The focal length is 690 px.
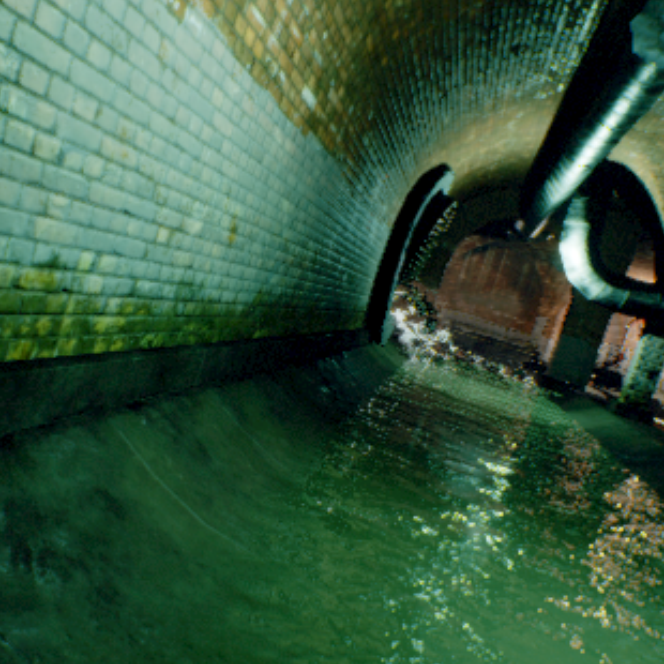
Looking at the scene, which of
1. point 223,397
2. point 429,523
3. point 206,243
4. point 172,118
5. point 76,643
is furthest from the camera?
point 429,523

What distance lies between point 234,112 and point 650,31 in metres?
4.37

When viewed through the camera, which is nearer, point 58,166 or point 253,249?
point 58,166

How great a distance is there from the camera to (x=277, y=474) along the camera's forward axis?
12.7 feet

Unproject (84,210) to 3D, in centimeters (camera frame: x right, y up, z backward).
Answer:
(-98, 48, -259)

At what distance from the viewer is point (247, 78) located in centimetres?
372

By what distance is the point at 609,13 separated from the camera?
7.47 m

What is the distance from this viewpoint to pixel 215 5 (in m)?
3.09

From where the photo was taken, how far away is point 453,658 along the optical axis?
2875mm

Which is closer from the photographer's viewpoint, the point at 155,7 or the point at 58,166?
the point at 58,166

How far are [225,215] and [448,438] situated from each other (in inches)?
190

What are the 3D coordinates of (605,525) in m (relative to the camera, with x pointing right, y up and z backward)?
(2.25, -1.64, -6.09)

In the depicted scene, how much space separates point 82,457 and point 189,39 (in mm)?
1849

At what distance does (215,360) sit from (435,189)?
839cm

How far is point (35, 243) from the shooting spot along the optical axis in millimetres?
2350

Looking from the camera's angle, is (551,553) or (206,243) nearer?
(206,243)

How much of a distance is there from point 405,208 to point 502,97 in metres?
2.16

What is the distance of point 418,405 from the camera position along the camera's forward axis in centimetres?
891

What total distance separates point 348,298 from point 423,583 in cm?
609

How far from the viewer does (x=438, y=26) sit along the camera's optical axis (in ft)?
22.0

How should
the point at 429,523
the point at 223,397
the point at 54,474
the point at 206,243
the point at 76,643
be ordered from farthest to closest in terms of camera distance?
the point at 429,523
the point at 223,397
the point at 206,243
the point at 54,474
the point at 76,643

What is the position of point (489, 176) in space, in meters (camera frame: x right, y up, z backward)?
(3.39, 3.47, -15.91)

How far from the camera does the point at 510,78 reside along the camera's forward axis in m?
9.47
